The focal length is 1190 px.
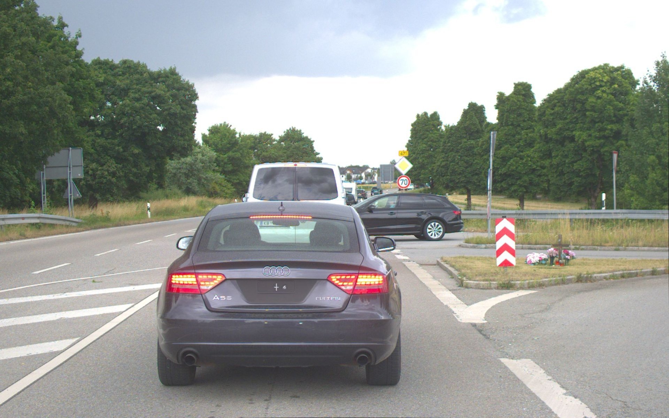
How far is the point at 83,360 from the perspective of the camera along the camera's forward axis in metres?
10.5

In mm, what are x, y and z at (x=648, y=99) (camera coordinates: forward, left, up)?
(69651, -18437, 6093)

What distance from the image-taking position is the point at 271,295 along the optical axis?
26.6 feet

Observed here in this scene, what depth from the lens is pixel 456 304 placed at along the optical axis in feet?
51.5

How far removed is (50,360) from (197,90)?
69.5m

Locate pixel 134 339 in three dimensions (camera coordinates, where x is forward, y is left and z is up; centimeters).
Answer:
(1200, 199, -135)

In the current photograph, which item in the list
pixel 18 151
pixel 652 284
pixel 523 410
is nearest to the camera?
pixel 523 410

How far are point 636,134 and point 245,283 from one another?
64.2 metres

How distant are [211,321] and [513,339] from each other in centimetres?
479

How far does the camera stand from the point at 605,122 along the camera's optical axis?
2789 inches

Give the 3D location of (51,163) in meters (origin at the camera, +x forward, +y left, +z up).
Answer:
(46.90, 11.05, 1.61)

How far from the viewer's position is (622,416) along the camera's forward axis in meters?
8.02

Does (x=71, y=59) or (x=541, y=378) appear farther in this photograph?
(x=71, y=59)

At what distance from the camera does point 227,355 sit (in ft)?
26.4

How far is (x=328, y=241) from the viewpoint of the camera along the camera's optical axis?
860 centimetres

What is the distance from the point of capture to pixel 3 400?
852 cm

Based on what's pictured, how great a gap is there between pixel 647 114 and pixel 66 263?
45763mm

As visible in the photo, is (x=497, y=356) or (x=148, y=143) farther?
(x=148, y=143)

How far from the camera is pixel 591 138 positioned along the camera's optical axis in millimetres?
69916

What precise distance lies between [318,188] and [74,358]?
1011 cm

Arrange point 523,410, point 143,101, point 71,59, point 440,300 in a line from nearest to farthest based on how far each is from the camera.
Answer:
point 523,410 < point 440,300 < point 71,59 < point 143,101

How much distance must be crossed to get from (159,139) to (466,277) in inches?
2347

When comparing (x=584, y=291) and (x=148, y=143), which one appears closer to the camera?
(x=584, y=291)
